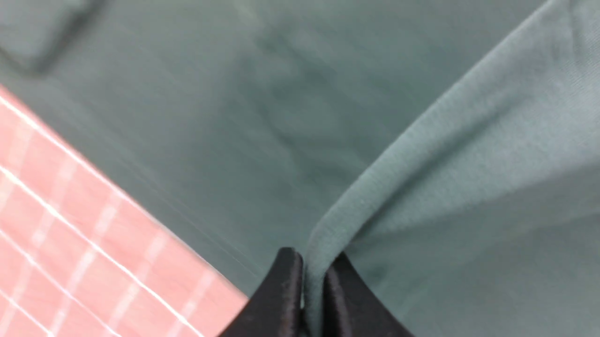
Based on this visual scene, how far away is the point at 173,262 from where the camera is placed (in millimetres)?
271

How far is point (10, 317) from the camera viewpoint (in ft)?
1.078

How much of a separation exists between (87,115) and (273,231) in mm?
135

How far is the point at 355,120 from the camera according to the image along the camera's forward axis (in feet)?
0.710

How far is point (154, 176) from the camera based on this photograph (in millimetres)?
259

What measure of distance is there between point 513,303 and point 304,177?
119mm

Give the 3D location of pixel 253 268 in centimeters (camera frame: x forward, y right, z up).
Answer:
(25.4, -2.9, -5.7)

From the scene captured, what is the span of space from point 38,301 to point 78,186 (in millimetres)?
106

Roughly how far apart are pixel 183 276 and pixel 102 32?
15.5 cm

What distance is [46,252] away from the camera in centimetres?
30.1

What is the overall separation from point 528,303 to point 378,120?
0.111 metres

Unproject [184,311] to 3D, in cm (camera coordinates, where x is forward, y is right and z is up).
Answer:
(27.7, -7.7, -9.0)

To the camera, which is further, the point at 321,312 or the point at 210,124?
the point at 210,124

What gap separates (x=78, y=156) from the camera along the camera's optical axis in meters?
0.275

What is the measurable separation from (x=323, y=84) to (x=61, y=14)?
164mm

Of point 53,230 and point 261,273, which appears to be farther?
point 53,230

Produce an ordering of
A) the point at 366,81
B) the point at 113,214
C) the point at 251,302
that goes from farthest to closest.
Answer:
the point at 113,214 → the point at 366,81 → the point at 251,302

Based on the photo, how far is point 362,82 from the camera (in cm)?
21.1

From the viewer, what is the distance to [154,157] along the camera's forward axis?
0.839ft

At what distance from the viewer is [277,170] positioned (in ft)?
0.772

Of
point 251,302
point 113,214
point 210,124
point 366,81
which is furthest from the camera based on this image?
point 113,214

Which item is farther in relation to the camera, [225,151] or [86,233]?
[86,233]

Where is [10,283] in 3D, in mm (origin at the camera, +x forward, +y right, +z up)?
(320, -221, -83)
